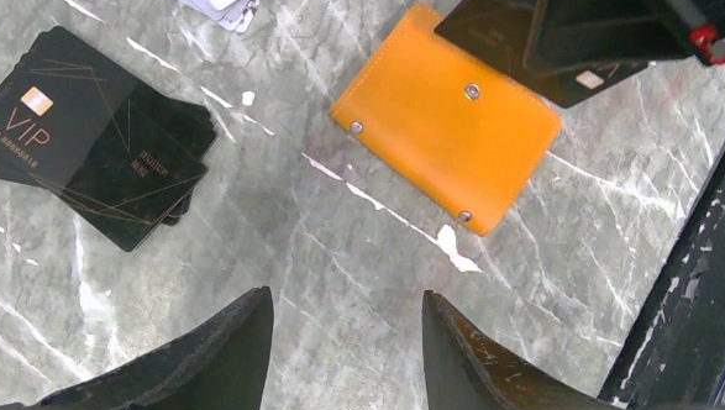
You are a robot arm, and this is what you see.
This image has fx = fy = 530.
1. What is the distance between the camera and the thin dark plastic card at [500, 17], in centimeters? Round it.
Approx. 24 cm.
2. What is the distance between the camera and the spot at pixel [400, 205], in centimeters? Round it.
Approx. 28 cm.
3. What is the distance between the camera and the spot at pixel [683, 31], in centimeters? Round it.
Approx. 17 cm.
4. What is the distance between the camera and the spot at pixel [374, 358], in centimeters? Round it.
Approx. 27 cm.
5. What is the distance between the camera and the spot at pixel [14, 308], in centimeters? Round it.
Approx. 24 cm.
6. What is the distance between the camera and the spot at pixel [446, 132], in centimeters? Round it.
Approx. 28 cm.
